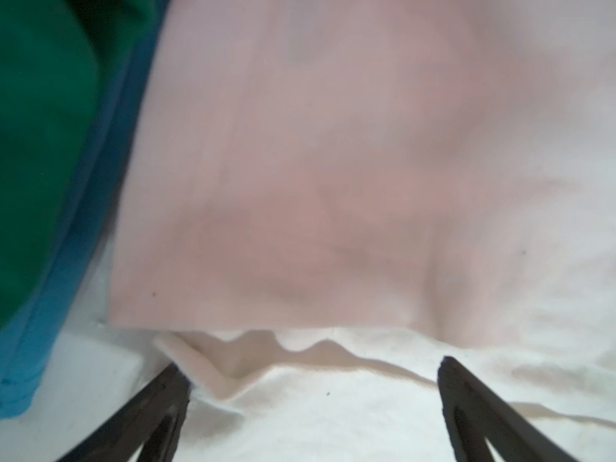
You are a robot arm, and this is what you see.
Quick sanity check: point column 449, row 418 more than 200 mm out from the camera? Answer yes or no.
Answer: No
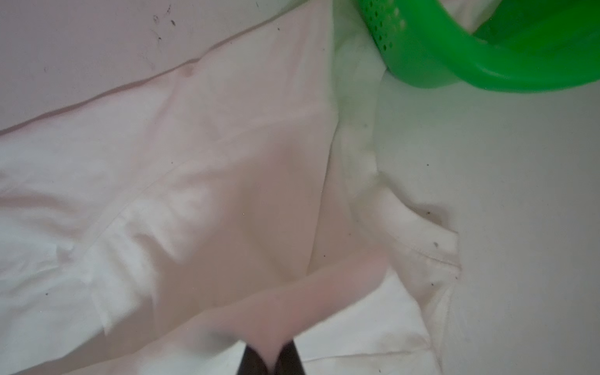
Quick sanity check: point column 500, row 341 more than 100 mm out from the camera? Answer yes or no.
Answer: Yes
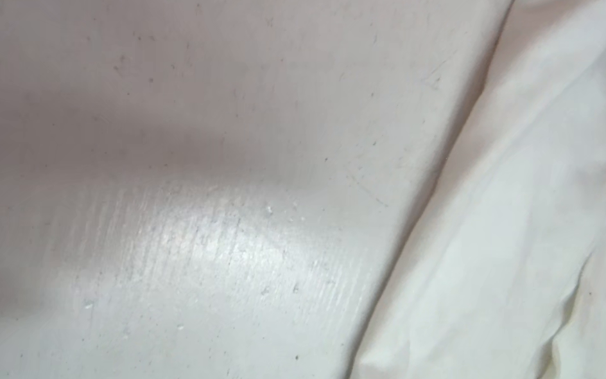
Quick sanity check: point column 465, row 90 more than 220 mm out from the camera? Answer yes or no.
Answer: No
